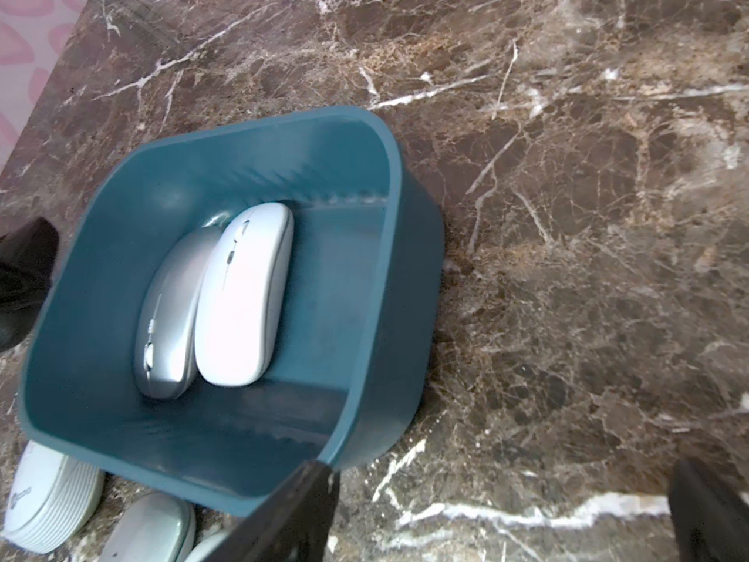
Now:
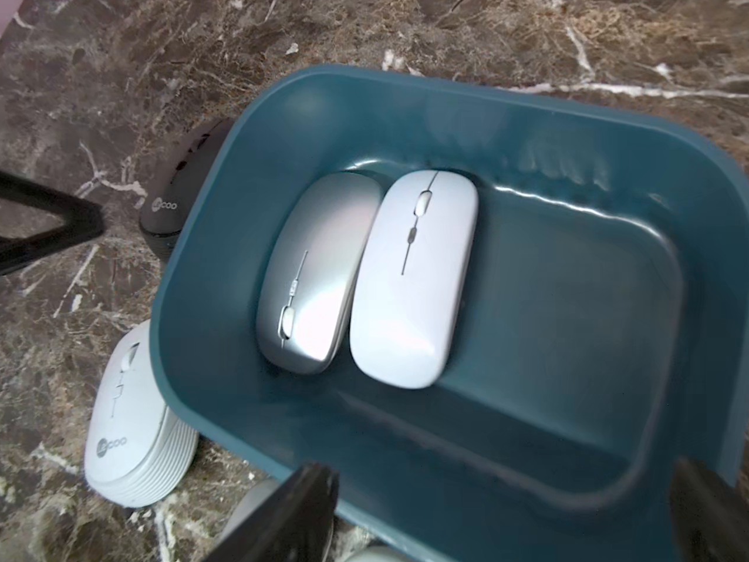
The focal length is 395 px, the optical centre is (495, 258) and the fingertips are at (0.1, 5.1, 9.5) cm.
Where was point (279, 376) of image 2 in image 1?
[155, 406]
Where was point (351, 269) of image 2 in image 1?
[195, 299]
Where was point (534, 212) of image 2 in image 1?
[338, 216]
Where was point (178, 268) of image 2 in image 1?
[45, 327]
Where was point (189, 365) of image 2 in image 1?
[60, 406]
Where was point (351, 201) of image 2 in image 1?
[201, 247]
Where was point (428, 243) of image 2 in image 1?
[243, 260]
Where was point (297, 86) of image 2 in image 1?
[130, 165]
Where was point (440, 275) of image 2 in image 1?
[253, 283]
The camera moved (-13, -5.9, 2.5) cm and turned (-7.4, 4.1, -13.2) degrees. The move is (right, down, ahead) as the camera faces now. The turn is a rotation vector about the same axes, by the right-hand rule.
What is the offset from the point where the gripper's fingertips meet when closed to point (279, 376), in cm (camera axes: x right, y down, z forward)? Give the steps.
Match in image 1: (155, 406)
Lens distortion: small
Corrected for the turn = (155, 406) rotated by (7.4, -4.1, 13.2) degrees = (92, 272)
Parallax in x = 92 - 279 = -187 px
Pixels from centre = 92 - 495 = -403 px
Depth = (focal length * move right - pixels from centre * move ahead) / parallax = (395 * (-13) - (-403) * 2.5) / (-187) = (-5135 - (-1007.5)) / (-187) = -4127.5 / (-187) = 22.1 cm
Right of the camera ≈ -12.1 cm
Down from the camera ≈ 6.2 cm
Offset = (right, down, depth) - fingertips = (-12.1, 6.2, 22.1) - (0.1, 5.1, 9.5) = (-12.2, 1.1, 12.6) cm
Between the fingers? no
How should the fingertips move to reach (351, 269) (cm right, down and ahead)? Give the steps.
Match in image 1: (195, 299)
Lens distortion: small
Corrected for the turn = (195, 299) rotated by (7.4, -4.1, 13.2) degrees = (150, 172)
Parallax in x = 150 - 351 = -201 px
Pixels from centre = 150 - 495 = -345 px
Depth = (focal length * move right - pixels from centre * move ahead) / parallax = (395 * (-13) - (-345) * 2.5) / (-201) = (-5135 - (-862.5)) / (-201) = -4272.5 / (-201) = 21.3 cm
Right of the camera = (x - centre x) * depth / focal length = (351 - 495) * 21.3 / 395 = -7.8 cm
Down from the camera = (y - centre y) * depth / focal length = (269 - 258) * 21.3 / 395 = 0.6 cm
Offset = (right, down, depth) - fingertips = (-7.8, 0.6, 21.3) - (0.1, 5.1, 9.5) = (-7.9, -4.5, 11.8) cm
Between the fingers? no
